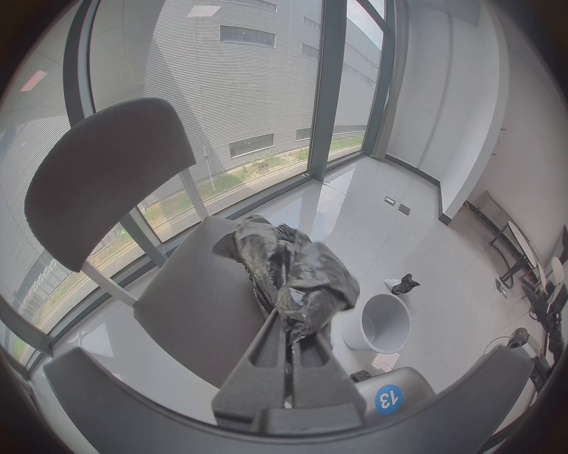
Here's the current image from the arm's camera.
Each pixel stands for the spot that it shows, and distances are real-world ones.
- Give an estimate of the distance between the spot at pixel x=380, y=324 and the spot at pixel x=166, y=152.
- The actual distance between the spot at pixel x=380, y=324 and the spot at pixel x=166, y=152 is close to 39.1 in.
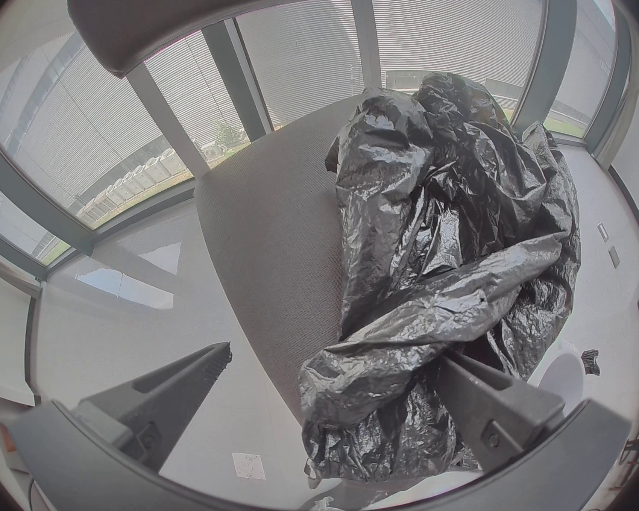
- Give an estimate of the distance between the spot at pixel x=243, y=369 and the spot at pixel x=323, y=257.
- The actual distance between the spot at pixel x=243, y=369 and the spot at pixel x=323, y=257 is close to 21.4 in.
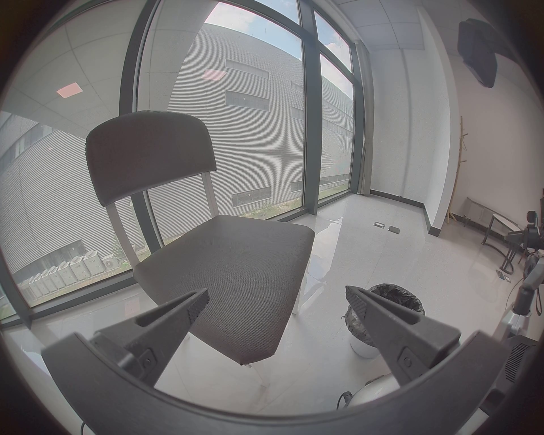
- Give an estimate of the distance between the spot at pixel x=337, y=216 and the spot at pixel x=372, y=262.
- The actual distance between the spot at pixel x=337, y=216 and the spot at pixel x=372, y=262 is close to 30.6 in.
